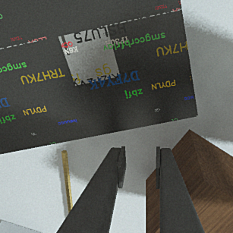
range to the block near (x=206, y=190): 13 centimetres.
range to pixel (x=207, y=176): 14 centimetres.
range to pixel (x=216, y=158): 16 centimetres.
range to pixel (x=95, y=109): 14 centimetres.
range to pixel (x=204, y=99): 17 centimetres.
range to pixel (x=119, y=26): 12 centimetres.
